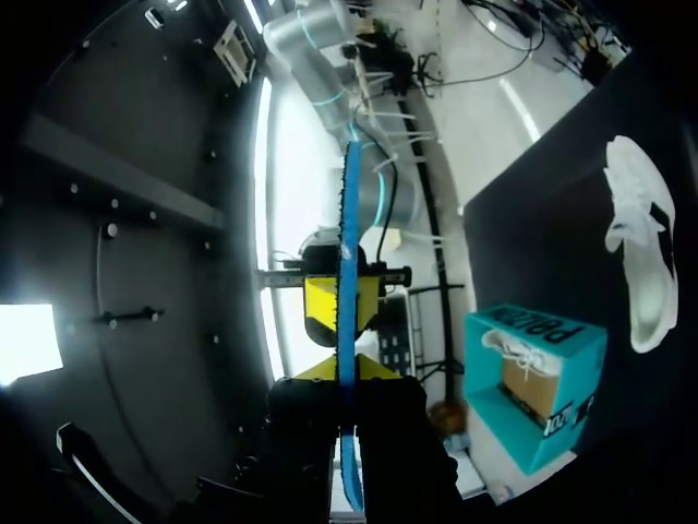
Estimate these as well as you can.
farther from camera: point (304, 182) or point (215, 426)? point (304, 182)
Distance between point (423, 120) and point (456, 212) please 1.52 m
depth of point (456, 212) 2.48 m
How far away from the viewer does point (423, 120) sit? 2.73 m
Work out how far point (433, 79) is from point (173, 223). 3.40 m
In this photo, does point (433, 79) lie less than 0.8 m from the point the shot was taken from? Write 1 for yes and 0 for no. 0
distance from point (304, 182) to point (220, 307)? 2.19 m
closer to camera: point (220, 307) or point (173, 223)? point (173, 223)
